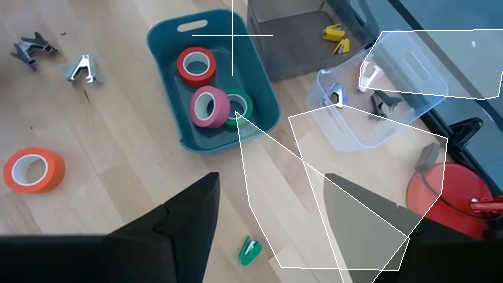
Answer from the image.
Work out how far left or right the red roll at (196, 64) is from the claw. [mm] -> That's 101 mm to the left.
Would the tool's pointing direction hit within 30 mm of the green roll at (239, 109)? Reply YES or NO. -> NO
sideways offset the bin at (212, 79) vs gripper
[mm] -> Roughly 74 mm to the left for the bin at (212, 79).
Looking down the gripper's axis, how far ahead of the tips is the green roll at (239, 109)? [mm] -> Looks like 322 mm.
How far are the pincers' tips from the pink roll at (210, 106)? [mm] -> Roughly 311 mm.
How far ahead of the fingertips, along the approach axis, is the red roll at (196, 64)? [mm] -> 349 mm forward.
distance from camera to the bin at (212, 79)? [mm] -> I'd estimate 426 mm.
